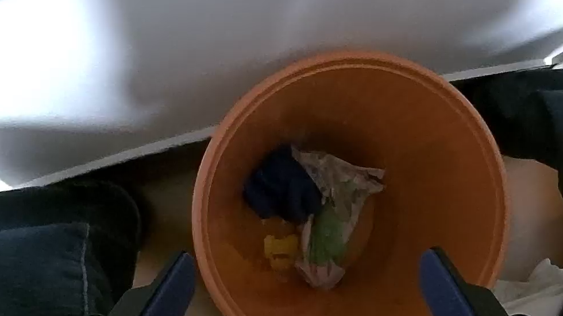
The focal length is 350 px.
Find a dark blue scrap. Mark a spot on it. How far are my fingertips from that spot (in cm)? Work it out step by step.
Where the fingertips would meet: at (308, 257), depth ≈ 13.1 cm
Dark blue scrap: at (278, 187), depth ≈ 41.3 cm
Ahead = object depth - fingertip depth = 41.3 - 13.1 = 28.2 cm
Right of the fingertips ≈ -3.5 cm
Down from the fingertips ≈ -0.8 cm
Distance = √(ahead² + right² + down²) = √(28.2² + (-3.5)² + (-0.8)²) = 28.4 cm
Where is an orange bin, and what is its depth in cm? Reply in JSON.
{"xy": [444, 194], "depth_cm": 33.4}
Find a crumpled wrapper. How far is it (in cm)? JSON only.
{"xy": [339, 217], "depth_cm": 43.9}
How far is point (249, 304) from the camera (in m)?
0.24
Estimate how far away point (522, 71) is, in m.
0.42
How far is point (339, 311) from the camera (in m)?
0.34
